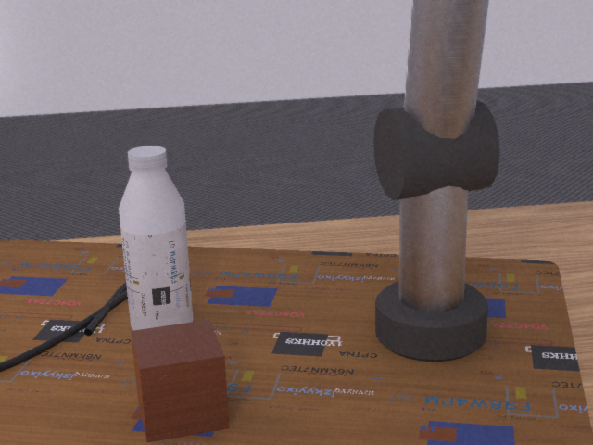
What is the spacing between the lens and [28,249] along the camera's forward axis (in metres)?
0.973

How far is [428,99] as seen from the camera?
671mm

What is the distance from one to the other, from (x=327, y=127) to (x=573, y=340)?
13.167 ft

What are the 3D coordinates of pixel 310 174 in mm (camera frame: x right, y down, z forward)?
(61, -201, 4044)

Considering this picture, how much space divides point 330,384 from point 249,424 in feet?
0.251

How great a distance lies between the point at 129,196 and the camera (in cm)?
75.9

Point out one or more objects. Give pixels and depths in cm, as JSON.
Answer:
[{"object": "block", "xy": [180, 380], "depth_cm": 63.5}]

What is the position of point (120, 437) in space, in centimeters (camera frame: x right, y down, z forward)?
(-11.9, 14.6, 65.2)

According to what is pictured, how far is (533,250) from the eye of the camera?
0.935m

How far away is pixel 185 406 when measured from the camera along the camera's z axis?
0.643 meters

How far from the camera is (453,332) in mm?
724

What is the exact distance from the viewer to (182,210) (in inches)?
30.33

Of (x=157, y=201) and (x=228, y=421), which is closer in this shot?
(x=228, y=421)

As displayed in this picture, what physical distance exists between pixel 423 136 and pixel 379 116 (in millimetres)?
50

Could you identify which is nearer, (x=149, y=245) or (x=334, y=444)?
(x=334, y=444)

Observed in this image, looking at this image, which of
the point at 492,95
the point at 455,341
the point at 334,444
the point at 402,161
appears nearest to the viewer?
the point at 334,444

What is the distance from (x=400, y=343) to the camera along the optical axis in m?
0.737

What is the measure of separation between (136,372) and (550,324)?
34.3cm
